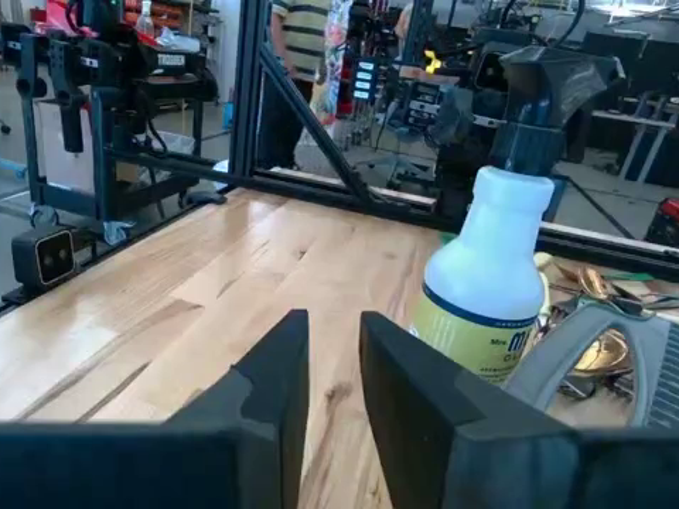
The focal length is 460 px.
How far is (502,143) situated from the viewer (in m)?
0.266

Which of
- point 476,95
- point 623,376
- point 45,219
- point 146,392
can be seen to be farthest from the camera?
point 45,219

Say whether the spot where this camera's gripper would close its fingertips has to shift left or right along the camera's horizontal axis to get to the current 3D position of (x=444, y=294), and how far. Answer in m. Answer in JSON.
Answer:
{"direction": "right", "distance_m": 0.060}

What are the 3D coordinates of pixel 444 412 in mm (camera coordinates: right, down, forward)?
(14, 21, 64)

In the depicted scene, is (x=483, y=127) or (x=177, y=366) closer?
(x=177, y=366)

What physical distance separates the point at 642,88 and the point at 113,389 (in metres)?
5.399

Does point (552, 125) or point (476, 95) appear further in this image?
point (476, 95)

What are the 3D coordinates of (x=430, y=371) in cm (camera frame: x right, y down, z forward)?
(1.5, 1.9, 7.6)

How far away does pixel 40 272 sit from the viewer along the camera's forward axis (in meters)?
0.379

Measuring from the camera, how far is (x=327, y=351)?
39.3 cm

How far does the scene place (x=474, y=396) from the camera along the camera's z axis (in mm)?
68

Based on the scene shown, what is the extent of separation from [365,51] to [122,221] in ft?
4.780

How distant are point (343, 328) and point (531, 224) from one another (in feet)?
0.706

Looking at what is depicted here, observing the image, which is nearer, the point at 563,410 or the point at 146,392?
the point at 146,392

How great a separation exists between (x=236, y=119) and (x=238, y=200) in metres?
0.145

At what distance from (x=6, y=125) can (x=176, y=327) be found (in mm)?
3691

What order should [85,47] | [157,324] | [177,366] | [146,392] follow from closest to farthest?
[146,392] → [177,366] → [157,324] → [85,47]

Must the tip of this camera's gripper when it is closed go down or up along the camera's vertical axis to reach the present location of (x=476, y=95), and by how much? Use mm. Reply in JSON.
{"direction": "up", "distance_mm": 194}

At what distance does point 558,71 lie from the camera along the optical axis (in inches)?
9.77

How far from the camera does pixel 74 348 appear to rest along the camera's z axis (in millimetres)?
334

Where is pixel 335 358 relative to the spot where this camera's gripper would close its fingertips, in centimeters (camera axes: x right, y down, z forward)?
(-0.3, 6.9, 27.7)

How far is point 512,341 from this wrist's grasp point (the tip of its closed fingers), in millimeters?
190

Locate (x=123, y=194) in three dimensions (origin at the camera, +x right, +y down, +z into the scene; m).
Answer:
(-0.968, -0.270, 1.972)

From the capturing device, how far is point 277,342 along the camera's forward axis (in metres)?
0.084

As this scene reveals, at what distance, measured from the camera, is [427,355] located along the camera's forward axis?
8.2 centimetres

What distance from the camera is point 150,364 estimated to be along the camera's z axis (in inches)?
13.23

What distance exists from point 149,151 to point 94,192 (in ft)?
4.149
